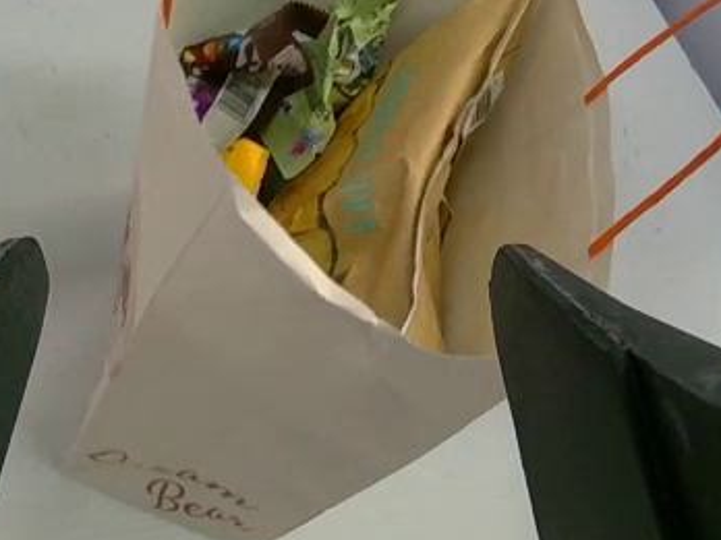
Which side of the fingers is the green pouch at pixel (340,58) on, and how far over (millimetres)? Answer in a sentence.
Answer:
The left/right gap between the gripper fingers and the green pouch at pixel (340,58) measures 25 mm right.
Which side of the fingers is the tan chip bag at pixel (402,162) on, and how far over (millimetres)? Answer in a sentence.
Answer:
The left/right gap between the gripper fingers and the tan chip bag at pixel (402,162) measures 43 mm right.
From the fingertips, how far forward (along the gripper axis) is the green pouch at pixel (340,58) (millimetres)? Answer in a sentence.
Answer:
Moving straight along its axis, the tool tip reaches the level of the green pouch at pixel (340,58) after 185 mm.
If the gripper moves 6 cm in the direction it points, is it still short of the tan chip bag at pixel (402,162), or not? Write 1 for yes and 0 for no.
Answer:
1
